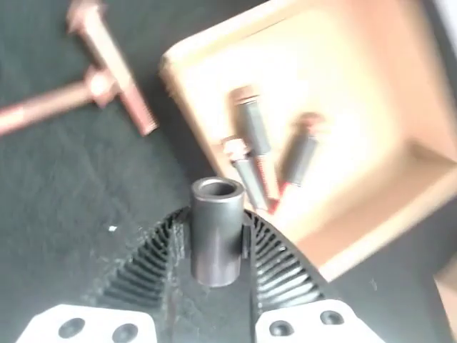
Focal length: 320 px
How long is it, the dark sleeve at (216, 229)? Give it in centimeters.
Roughly 4.2 cm
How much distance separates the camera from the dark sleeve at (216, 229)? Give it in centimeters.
Roughly 11.4 cm
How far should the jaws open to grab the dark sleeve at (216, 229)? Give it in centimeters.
Roughly 1.9 cm
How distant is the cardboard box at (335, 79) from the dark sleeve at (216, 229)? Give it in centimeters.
Roughly 18.0 cm
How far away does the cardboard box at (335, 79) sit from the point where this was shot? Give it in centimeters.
Roughly 24.6 cm
